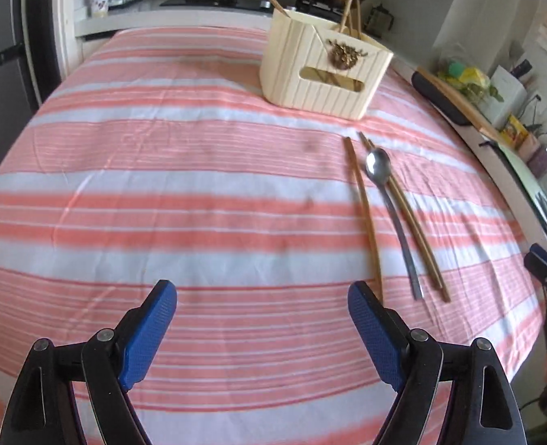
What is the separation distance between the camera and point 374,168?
0.881 feet

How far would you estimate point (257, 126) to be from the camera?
0.27 m

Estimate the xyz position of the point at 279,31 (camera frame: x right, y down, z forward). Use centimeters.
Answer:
(1.2, -23.7, 24.5)

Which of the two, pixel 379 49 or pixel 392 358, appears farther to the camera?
pixel 379 49

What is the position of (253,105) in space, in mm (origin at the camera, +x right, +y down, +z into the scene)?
(-25, -151, 299)

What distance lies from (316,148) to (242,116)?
97 mm

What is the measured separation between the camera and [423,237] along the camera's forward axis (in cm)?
23.8

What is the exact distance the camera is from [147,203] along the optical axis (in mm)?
184

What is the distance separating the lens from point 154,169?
20.4 cm

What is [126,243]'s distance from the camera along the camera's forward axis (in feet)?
0.53

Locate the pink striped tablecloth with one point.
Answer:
(182, 191)

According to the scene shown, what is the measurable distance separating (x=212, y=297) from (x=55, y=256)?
0.422ft

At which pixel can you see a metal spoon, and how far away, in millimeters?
[388, 199], 260 millimeters

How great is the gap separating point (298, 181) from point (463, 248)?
0.24 meters

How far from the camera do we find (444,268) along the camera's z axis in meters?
0.23

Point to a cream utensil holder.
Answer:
(320,69)

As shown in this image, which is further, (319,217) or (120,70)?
(120,70)

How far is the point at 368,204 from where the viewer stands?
0.782ft

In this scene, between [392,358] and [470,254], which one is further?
[470,254]

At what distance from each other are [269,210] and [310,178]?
0.208 ft
